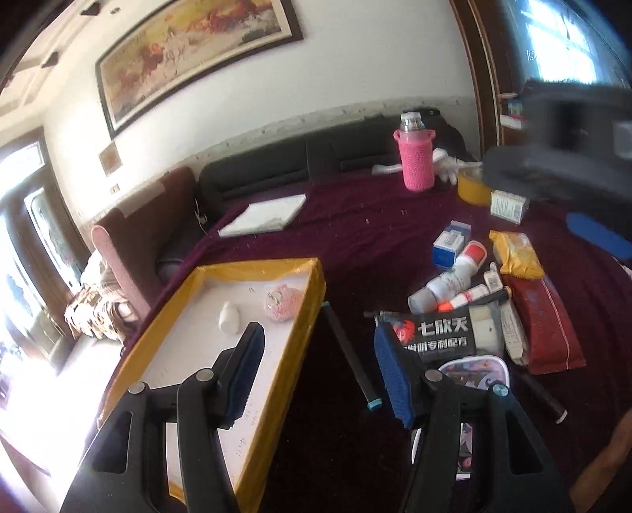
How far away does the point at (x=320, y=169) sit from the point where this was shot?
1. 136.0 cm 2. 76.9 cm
1
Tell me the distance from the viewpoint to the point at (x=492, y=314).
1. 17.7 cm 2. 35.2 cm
1
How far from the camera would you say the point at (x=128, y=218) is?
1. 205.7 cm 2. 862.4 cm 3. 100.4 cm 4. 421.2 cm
3
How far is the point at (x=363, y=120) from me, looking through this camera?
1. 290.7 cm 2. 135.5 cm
2
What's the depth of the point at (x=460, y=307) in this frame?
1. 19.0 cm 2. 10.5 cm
1
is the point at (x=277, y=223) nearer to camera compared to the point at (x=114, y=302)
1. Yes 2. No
1
